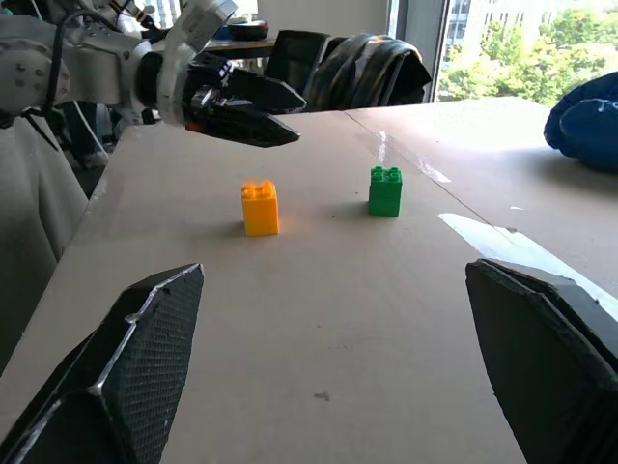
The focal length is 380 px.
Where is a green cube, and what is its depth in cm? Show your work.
Position in the image: (387, 181)
Opposite edges: (383, 216), (387, 169)
Span in pixels = sqrt((387 - 383)^2 + (216 - 169)^2) = 47 px
Actual span ≈ 4.6 cm
Distance = focal length * actual span / span in pixels = 380 * 4.6 / 47 = 37.2 cm
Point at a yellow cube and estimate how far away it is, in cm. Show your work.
Position in the image: (261, 212)
Opposite edges: (258, 185), (263, 235)
Span in pixels = sqrt((263 - 258)^2 + (235 - 185)^2) = 50 px
Actual span ≈ 4.6 cm
Distance = focal length * actual span / span in pixels = 380 * 4.6 / 50 = 35.0 cm
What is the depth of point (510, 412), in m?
0.08
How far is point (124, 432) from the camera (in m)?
0.06
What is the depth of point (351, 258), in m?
0.33
